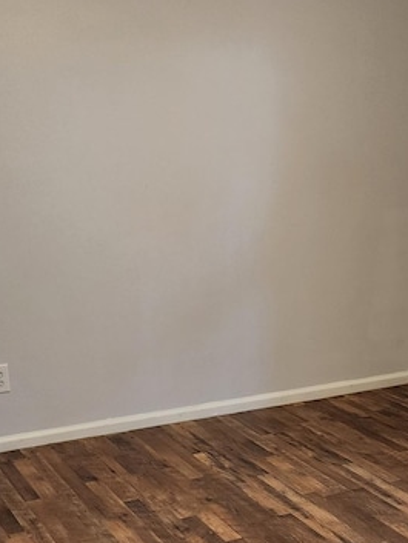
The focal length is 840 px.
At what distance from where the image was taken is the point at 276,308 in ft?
14.6

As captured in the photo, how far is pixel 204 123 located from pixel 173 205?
16.2 inches

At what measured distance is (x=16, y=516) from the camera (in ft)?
10.5

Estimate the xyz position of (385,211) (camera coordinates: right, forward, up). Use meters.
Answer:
(1.00, 4.69, 0.32)

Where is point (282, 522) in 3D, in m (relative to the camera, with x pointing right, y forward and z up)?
(0.30, 3.11, -0.96)

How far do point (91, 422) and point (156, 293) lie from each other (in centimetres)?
70

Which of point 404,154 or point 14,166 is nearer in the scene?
point 14,166

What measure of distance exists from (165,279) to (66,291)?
1.59 ft

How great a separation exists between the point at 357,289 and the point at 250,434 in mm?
1110

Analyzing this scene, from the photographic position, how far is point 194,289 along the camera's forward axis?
13.9 ft

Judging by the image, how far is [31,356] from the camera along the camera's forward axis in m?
3.92

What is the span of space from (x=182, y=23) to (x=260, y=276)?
124 cm

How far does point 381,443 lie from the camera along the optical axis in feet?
12.9

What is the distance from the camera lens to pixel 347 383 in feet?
15.5

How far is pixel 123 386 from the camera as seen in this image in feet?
13.5

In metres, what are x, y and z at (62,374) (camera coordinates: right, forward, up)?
(-0.66, 4.00, -0.49)

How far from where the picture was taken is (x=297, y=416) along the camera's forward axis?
4.37 m

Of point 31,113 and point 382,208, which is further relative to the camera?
point 382,208

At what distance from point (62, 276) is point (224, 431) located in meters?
1.08

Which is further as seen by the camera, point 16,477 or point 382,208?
point 382,208

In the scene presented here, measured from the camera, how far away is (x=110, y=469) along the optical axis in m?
3.65
